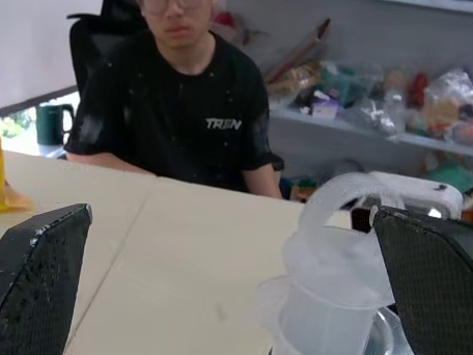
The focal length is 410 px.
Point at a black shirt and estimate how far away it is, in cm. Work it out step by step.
Location: (188, 129)
Opposite edges: (88, 84), (267, 123)
Apparent span = sqrt((267 - 88)**2 + (123 - 84)**2) = 183 px
Real span ~ 44.7 cm
Depth = focal length * real span / apparent span = 410 * 44.7 / 183 = 100.1 cm
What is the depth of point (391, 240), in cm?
9.5
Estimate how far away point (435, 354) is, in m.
0.077
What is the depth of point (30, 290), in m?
0.068
